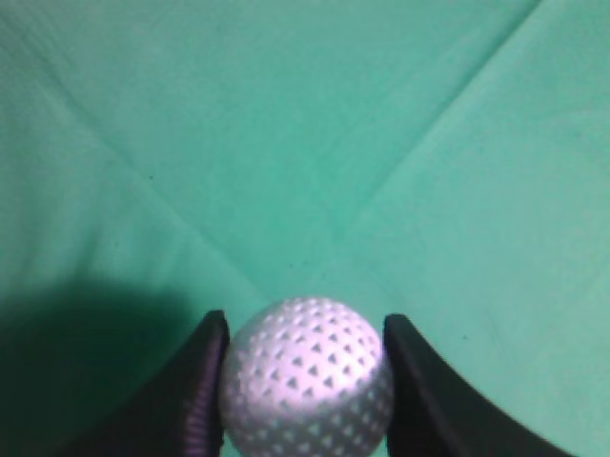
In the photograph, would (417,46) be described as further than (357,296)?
Yes

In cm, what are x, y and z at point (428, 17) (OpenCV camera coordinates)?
(6.5, -10.4, 25.2)

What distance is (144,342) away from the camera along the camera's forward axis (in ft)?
0.719

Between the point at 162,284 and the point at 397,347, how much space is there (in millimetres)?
154

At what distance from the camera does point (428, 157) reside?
0.238m

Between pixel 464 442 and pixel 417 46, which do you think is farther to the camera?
pixel 417 46

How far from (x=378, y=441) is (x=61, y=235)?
7.49 inches

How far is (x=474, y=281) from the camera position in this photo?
0.746 ft

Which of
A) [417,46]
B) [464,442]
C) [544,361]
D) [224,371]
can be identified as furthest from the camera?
[417,46]

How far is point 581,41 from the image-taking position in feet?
0.820

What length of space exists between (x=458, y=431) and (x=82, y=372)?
19.7cm

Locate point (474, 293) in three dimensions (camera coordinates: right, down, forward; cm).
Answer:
(8.0, 4.0, 22.6)

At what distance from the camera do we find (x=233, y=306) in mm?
223

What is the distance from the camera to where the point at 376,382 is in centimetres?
9.6

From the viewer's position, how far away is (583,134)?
9.49 inches

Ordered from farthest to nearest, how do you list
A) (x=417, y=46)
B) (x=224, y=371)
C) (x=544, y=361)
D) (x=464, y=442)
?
(x=417, y=46) > (x=544, y=361) > (x=224, y=371) > (x=464, y=442)

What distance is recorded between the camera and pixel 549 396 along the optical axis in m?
0.218

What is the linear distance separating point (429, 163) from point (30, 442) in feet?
0.745

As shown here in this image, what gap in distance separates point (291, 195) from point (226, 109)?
0.057m

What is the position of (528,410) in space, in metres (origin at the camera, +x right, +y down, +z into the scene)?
(0.102, 0.092, 0.217)

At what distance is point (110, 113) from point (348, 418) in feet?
0.672

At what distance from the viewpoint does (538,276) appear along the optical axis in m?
0.228

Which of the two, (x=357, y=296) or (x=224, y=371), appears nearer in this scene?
(x=224, y=371)
